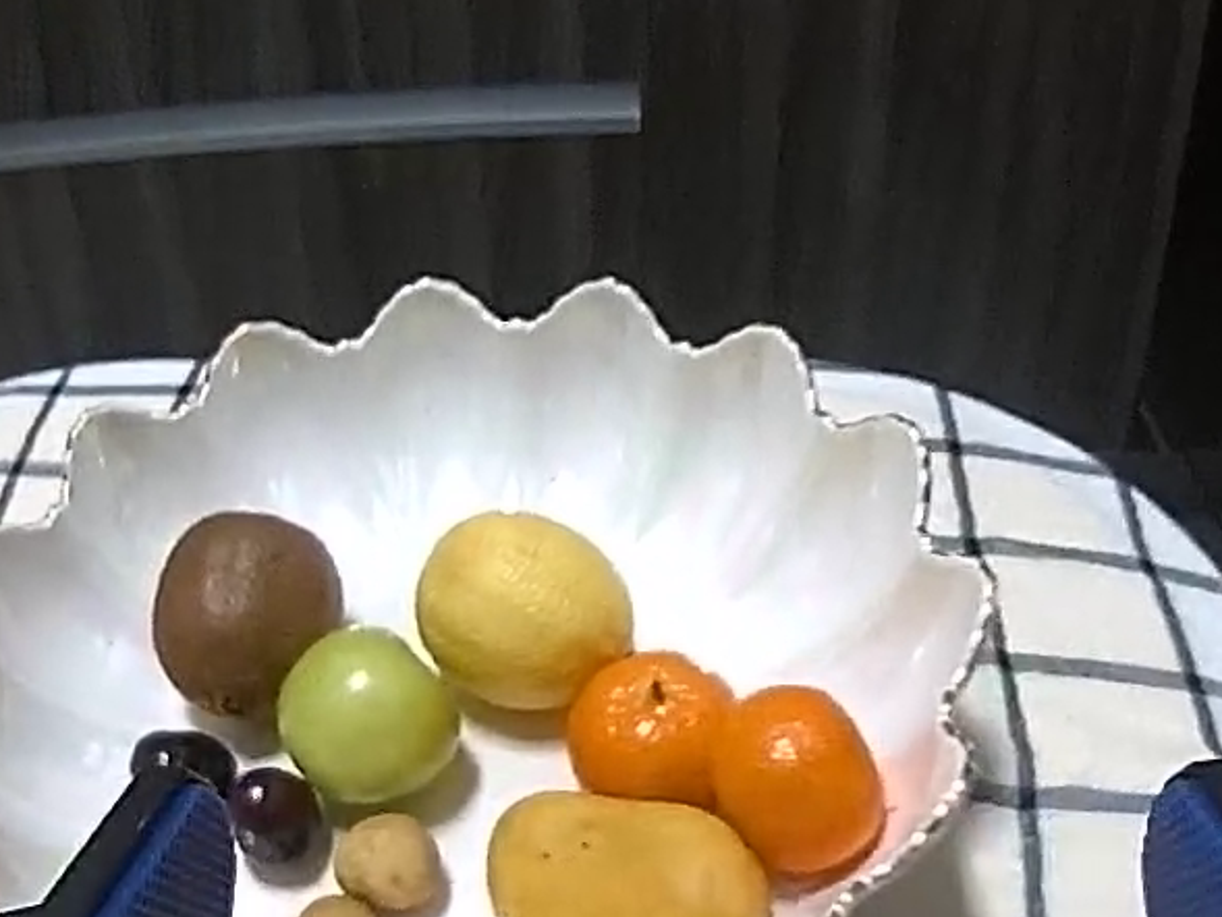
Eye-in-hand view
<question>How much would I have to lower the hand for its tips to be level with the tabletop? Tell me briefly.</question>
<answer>The drop is 186 millimetres.</answer>
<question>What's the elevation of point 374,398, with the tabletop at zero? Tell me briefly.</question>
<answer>Its height is 44 millimetres.</answer>
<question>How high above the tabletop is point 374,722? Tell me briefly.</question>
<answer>Its height is 43 millimetres.</answer>
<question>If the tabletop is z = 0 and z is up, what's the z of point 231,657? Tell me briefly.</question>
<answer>Its height is 42 millimetres.</answer>
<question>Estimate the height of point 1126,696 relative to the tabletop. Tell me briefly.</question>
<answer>Its height is 0 millimetres.</answer>
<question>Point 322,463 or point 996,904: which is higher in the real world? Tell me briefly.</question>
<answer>Point 322,463 is higher.</answer>
